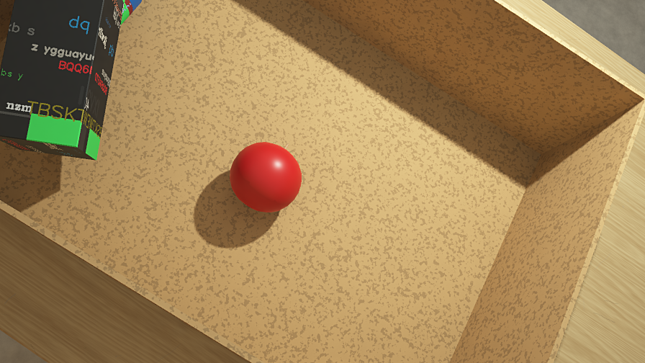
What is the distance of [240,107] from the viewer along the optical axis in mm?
597

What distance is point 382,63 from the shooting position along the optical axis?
654mm

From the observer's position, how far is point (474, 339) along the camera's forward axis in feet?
1.788

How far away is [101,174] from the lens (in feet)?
1.780

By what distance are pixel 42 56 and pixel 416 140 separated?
40.4 centimetres

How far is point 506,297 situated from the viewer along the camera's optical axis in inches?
21.08

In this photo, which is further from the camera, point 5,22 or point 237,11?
point 237,11

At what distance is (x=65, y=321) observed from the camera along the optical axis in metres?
0.500

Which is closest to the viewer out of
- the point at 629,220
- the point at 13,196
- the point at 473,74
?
the point at 13,196

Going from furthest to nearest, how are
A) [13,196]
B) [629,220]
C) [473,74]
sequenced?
[629,220], [473,74], [13,196]

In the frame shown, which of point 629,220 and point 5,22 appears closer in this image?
point 5,22

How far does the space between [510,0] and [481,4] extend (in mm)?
252

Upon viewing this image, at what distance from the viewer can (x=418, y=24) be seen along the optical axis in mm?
586

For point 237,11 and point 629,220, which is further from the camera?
point 629,220

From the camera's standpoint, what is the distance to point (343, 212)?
0.588 m

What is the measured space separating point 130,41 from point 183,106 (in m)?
0.097

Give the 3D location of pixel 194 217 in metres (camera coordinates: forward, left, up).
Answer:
(0.551, 0.135, -0.038)

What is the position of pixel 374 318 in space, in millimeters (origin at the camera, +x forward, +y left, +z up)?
(563, -56, -148)

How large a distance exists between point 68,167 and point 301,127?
0.251m

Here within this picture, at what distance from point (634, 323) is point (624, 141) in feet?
0.864

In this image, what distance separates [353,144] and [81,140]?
0.969ft

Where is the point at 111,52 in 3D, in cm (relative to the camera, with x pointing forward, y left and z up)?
(50.7, 20.4, 12.5)

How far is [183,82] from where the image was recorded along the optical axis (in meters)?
0.590
